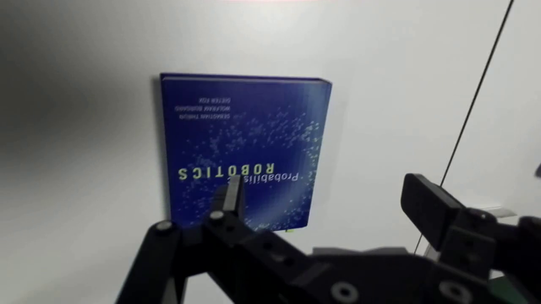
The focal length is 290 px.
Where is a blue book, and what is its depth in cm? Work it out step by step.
Location: (245, 120)
Endpoints: (166, 150), (318, 155)
Apparent span = √((318 - 166)² + (155 - 150)²) = 152 px
True span ≈ 20.5 cm
Depth = focal length × true span / apparent span = 290 × 20.5 / 152 = 39.1 cm
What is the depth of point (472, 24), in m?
0.440
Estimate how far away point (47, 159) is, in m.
0.345
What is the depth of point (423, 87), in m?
0.463
